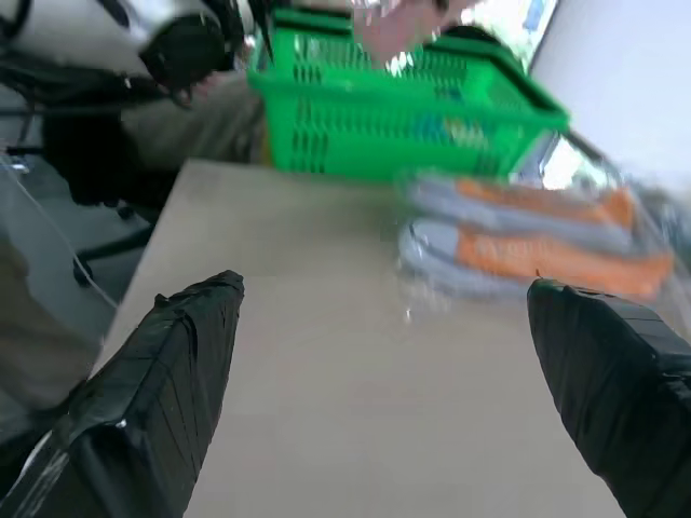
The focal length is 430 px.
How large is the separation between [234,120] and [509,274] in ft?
2.485

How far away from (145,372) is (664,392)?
73 millimetres

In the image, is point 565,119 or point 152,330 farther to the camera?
point 565,119

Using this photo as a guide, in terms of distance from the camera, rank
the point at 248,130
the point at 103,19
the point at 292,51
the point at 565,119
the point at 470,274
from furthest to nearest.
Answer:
1. the point at 248,130
2. the point at 292,51
3. the point at 565,119
4. the point at 470,274
5. the point at 103,19

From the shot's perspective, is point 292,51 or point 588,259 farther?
point 292,51

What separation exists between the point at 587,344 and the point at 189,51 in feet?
1.007

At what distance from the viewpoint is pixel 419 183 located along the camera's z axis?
44.9 cm

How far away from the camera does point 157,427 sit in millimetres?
59

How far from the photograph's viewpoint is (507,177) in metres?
0.583

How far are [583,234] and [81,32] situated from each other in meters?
0.460

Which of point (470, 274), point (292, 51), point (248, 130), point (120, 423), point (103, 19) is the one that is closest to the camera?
point (120, 423)

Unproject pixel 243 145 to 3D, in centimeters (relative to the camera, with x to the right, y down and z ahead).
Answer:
(-22.3, -26.5, 98.8)

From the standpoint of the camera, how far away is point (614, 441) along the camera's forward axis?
0.227 feet

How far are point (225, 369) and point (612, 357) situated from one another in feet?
0.241

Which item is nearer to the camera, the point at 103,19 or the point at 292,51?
the point at 103,19

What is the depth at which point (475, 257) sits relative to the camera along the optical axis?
393 millimetres

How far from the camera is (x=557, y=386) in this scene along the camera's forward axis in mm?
86

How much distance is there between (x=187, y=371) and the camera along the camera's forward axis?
6.9 cm

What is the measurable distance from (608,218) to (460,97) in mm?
384

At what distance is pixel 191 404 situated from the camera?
0.071 m

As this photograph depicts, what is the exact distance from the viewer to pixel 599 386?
0.238ft

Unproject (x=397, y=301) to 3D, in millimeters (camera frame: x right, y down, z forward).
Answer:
(53, 39, 385)

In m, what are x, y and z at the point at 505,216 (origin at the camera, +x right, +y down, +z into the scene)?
(0.166, -0.042, 0.423)
